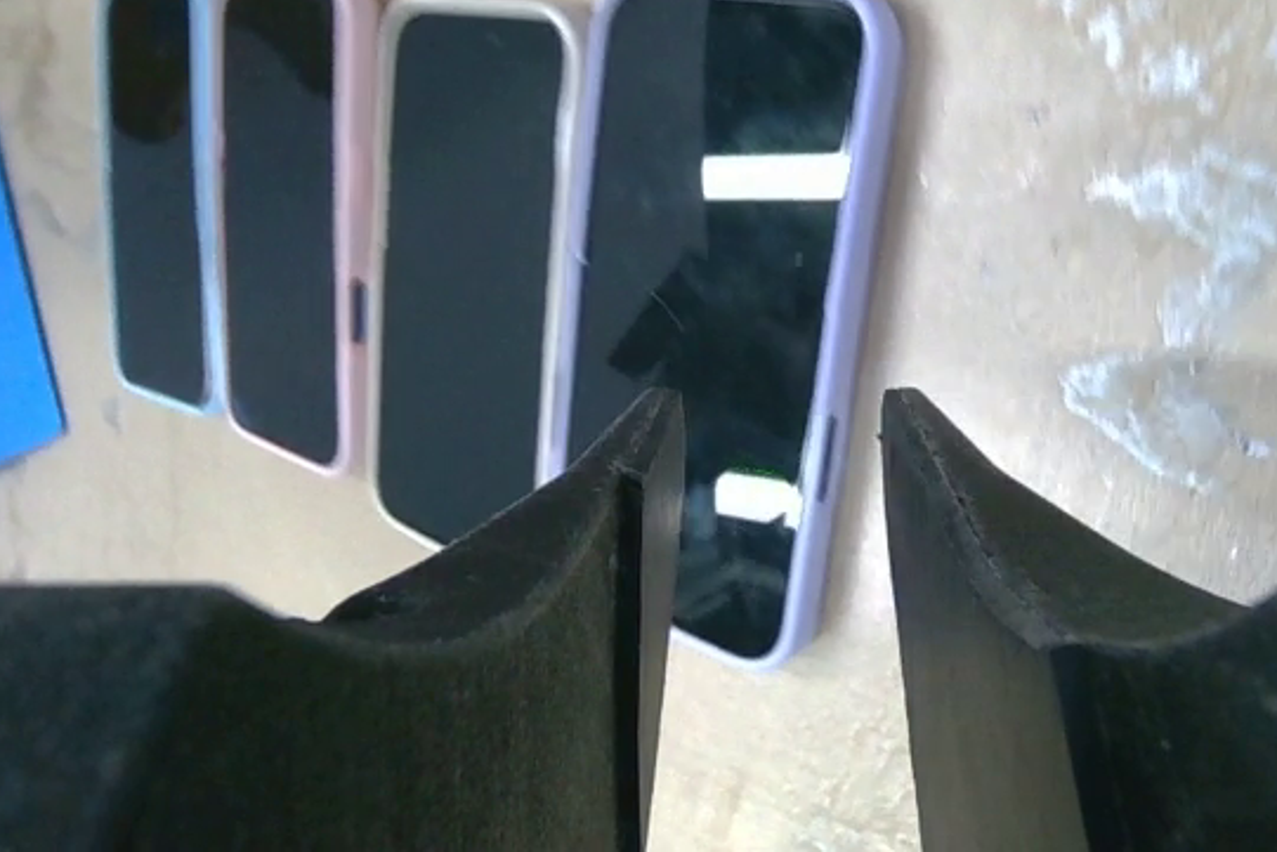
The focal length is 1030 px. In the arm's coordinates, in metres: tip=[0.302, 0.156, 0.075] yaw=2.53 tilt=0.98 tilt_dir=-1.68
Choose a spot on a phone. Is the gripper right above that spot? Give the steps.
Phone: at (742, 55)
Where the gripper would land: (979, 356)
Error right in the image ≈ -0.048 m
Error up in the image ≈ 0.062 m
Image right, in the arm's axes = (cos(yaw), sin(yaw)) = (cos(2.53), sin(2.53)) = (-0.819, 0.574)
Image up, in the arm's axes = (-sin(yaw), cos(yaw)) = (-0.574, -0.819)
Move = error right × image right + error up × image up = -0.048 × (-0.819, 0.574) + 0.062 × (-0.574, -0.819) = (0.004, -0.078) m
New position = tip + move = (0.302, 0.156) + (0.004, -0.078) = (0.306, 0.078) m
Distance to move = √(0.004² + (-0.078)²) = 0.078 m
Lined up (within 0.02 m)? 0.078 ≥ 0.02, so no
